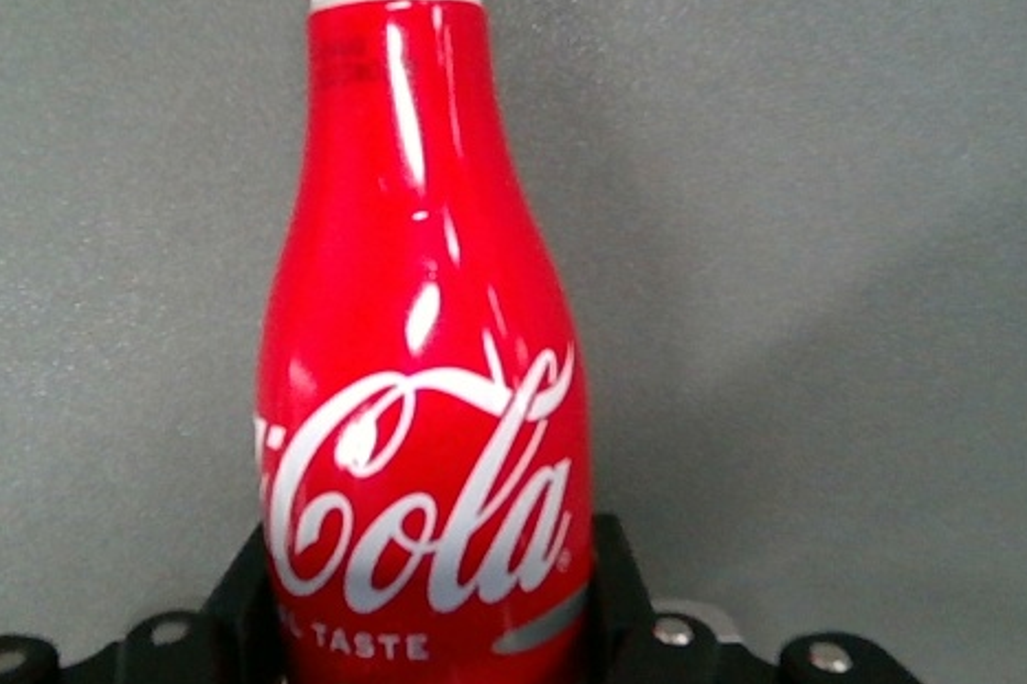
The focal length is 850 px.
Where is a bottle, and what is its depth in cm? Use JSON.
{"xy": [418, 392], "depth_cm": 10.8}
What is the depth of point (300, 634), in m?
0.117
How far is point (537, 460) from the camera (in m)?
0.113
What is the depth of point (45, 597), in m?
0.165
